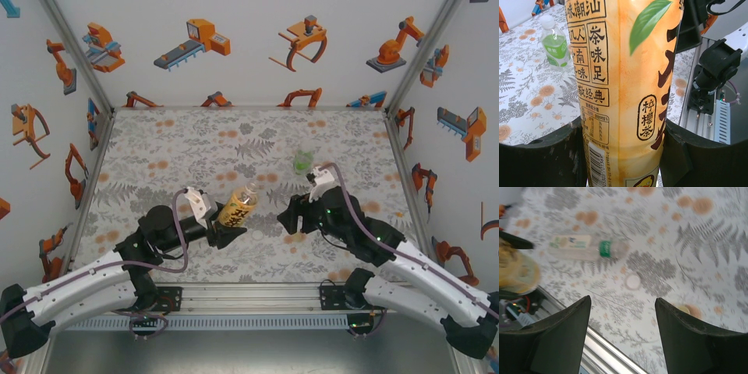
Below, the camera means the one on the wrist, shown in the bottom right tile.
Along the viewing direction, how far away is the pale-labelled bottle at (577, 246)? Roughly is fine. 366 mm
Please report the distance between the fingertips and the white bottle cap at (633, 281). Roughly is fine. 216 mm
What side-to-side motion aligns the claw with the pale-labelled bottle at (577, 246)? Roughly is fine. Left: 112 mm
